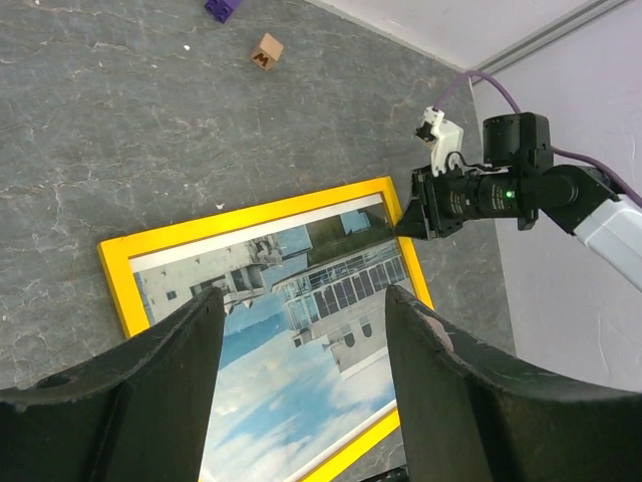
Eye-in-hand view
Question: I need to know which of the surface at x=316, y=196 and the surface at x=153, y=81 is farther from the camera. Tell me briefly.
Answer: Looks like the surface at x=316, y=196.

Question: I need to know which of the surface at x=544, y=107 and the surface at x=103, y=144 is farther from the camera. Tell me briefly.
Answer: Looks like the surface at x=544, y=107.

Question: I need to know which of the surface at x=543, y=311 and the surface at x=112, y=219 is farther from the camera. Tell me briefly.
Answer: Looks like the surface at x=543, y=311.

Question: Where along the depth axis is the surface at x=168, y=264, counting from the camera? Round it. Tell me briefly.
Answer: Roughly 18 inches.

Question: Not the pixel distance, the real one: how far is the surface at x=168, y=264 from the surface at x=316, y=196? Round it. Tell me briefly.
Answer: 9 inches or so.

Question: Please compute the straight-line distance between the surface at x=112, y=219 and the surface at x=544, y=107. Round it. Tell me briefly.
Answer: Around 32 inches.

Question: I need the actual distance from the surface at x=543, y=311 to the surface at x=153, y=81, not the on-screen one. Round it. Tell me briefly.
Answer: About 30 inches apart.

